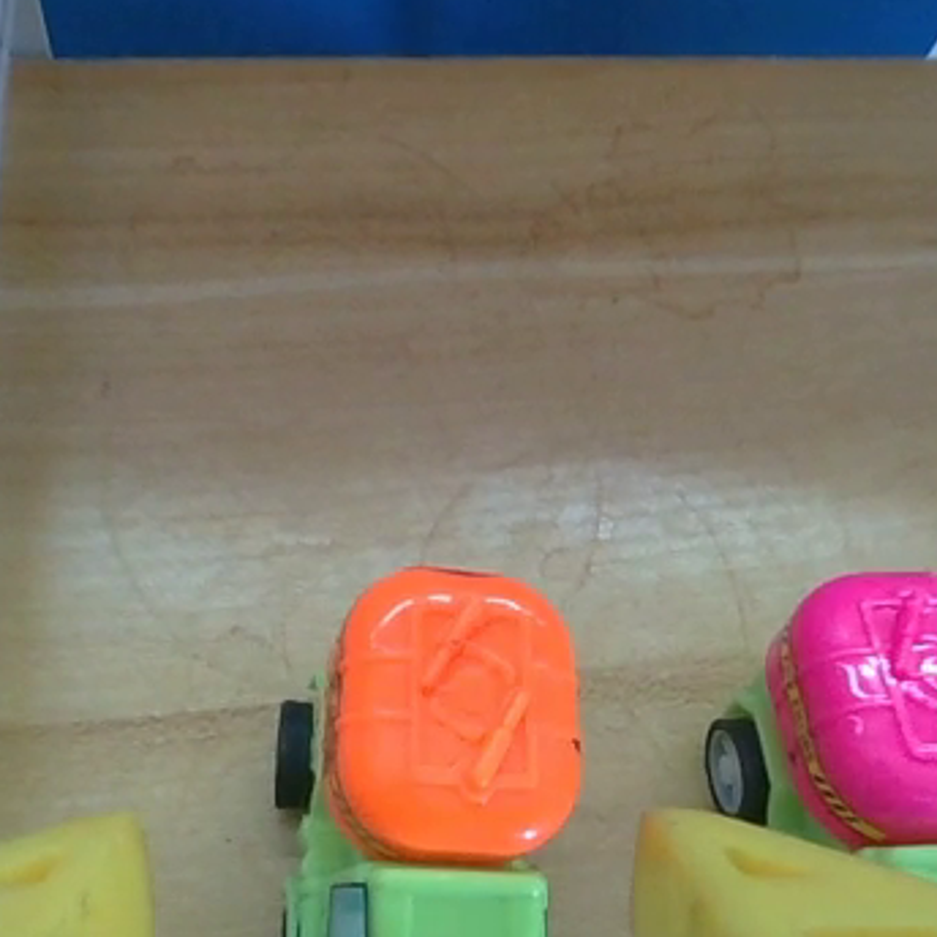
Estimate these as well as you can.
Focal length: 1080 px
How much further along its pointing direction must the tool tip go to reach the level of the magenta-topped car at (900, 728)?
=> 18 mm ahead.
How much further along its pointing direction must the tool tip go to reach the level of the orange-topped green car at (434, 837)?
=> 7 mm ahead.
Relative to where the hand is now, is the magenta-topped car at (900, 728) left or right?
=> Confirmed: right.
